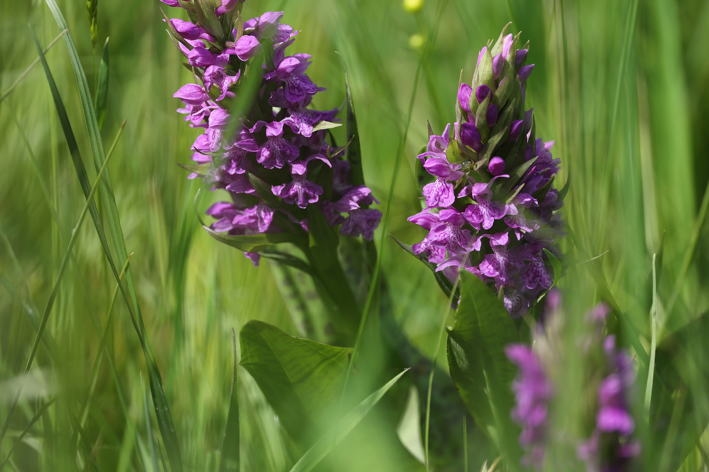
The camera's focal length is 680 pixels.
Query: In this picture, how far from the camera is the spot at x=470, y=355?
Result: 179 mm.
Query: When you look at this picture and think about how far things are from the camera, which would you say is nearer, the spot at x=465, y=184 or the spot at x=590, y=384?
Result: The spot at x=590, y=384.
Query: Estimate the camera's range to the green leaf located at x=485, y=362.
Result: 176 mm.
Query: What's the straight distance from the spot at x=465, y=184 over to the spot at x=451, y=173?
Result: 4 mm.
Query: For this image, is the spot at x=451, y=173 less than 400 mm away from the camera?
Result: Yes.
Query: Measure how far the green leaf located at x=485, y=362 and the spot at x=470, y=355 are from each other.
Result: 4 mm.
